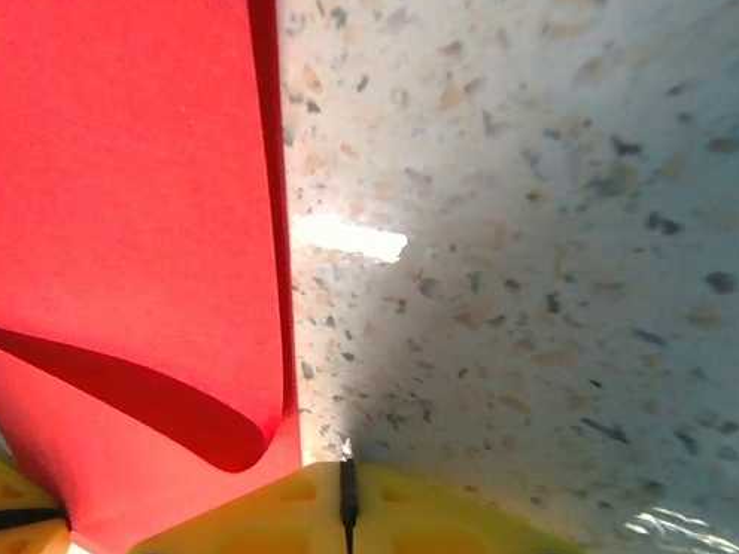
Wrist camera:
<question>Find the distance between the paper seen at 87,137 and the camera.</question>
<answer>The depth is 8.6cm.</answer>
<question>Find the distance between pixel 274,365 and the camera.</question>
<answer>The depth is 9.1cm.</answer>
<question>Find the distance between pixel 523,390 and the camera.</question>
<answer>The depth is 7.2cm.</answer>
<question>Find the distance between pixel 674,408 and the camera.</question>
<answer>The depth is 6.5cm.</answer>
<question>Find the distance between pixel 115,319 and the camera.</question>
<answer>The depth is 10.4cm.</answer>
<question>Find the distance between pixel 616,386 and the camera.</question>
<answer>The depth is 6.7cm.</answer>
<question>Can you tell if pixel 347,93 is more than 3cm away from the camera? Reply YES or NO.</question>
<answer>YES</answer>
